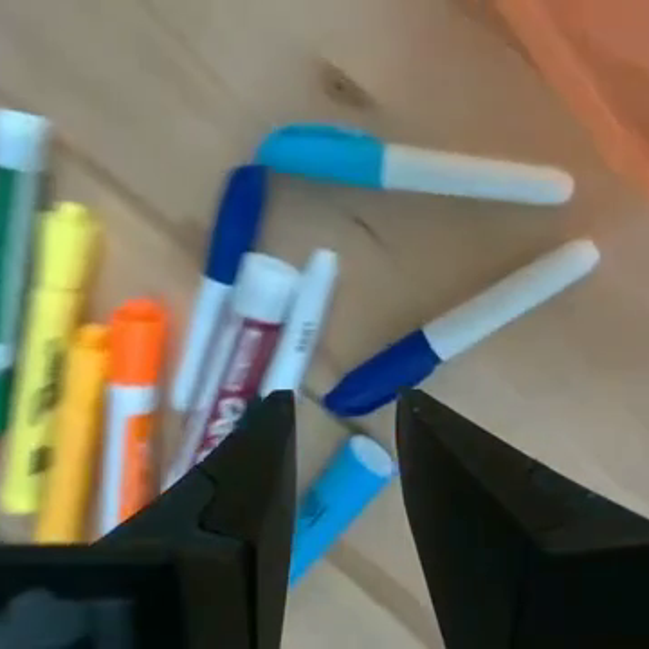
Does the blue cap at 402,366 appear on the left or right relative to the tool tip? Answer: Right
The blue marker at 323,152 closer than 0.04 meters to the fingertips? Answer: No
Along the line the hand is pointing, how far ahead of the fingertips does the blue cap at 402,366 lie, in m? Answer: 0.061 meters
